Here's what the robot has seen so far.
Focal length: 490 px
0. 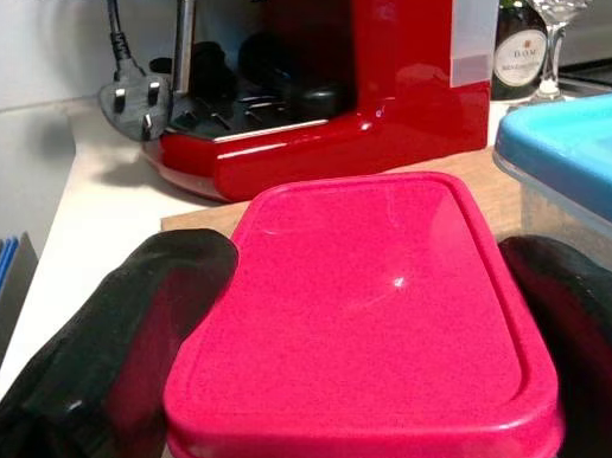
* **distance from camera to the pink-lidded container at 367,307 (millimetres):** 92
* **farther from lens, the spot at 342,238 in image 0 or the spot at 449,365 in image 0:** spot at 342,238 in image 0
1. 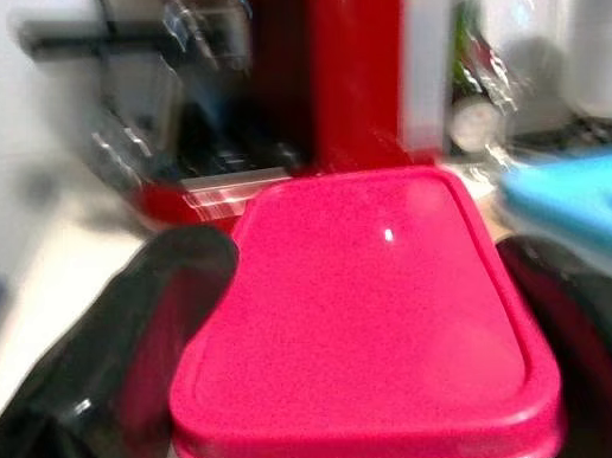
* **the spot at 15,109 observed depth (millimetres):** 458
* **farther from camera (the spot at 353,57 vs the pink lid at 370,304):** spot at 353,57
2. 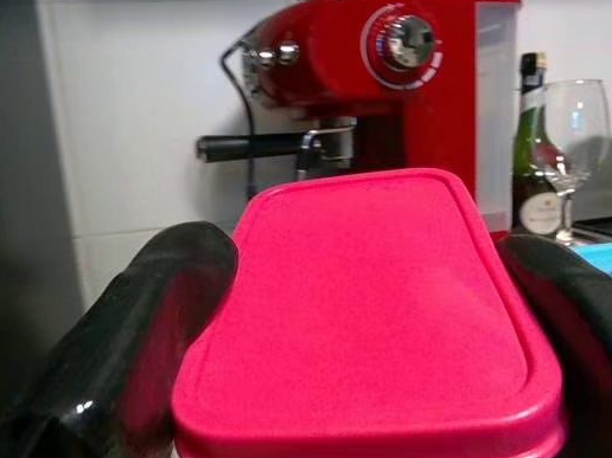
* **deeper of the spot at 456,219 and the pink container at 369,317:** spot at 456,219
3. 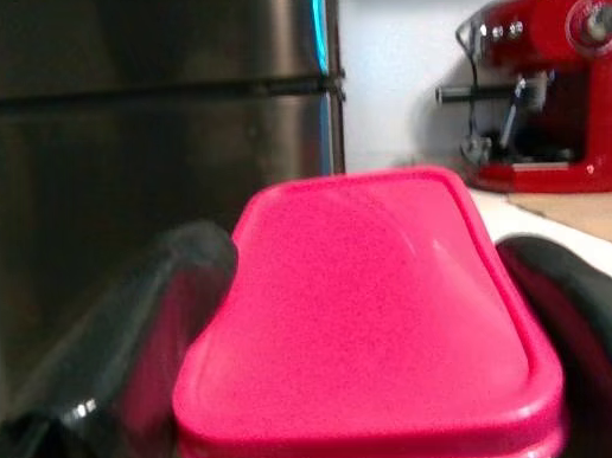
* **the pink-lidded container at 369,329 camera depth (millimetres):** 84
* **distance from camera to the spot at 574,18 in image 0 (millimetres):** 390
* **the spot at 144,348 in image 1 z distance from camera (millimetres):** 69
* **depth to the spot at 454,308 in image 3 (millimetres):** 84
